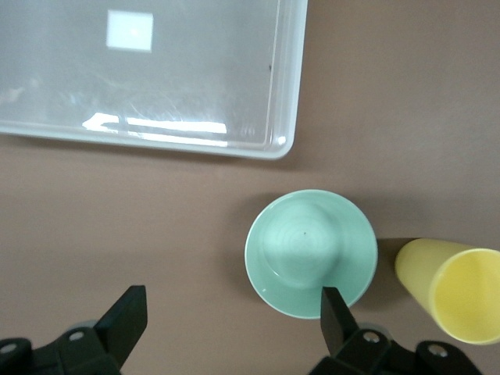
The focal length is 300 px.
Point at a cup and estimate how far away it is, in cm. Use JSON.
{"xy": [451, 277], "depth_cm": 29.7}
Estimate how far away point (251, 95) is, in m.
0.307
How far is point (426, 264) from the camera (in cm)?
26.0
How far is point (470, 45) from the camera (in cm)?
30.1
